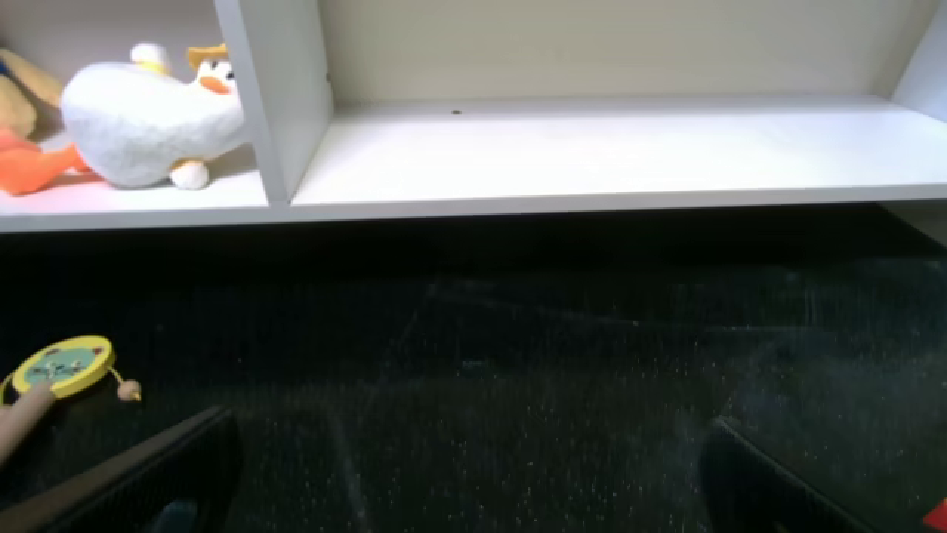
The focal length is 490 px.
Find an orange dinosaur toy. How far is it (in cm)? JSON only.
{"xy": [31, 168], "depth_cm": 30.3}
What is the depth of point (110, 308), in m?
0.358
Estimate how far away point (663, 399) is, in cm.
28.9
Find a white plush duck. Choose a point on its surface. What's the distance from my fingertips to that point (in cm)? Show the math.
Where the fingertips would meet: at (472, 420), depth ≈ 9.9 cm
White plush duck: at (153, 125), depth ≈ 28.6 cm
Forward = object depth - fingertip depth = 28.6 - 9.9 = 18.7 cm
Right of the fingertips ≈ -18.9 cm
Down from the fingertips ≈ -11.7 cm
Total distance = √(forward² + right² + down²) = √(18.7² + (-18.9)² + (-11.7)²) = 29.0 cm
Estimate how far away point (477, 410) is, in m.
0.284
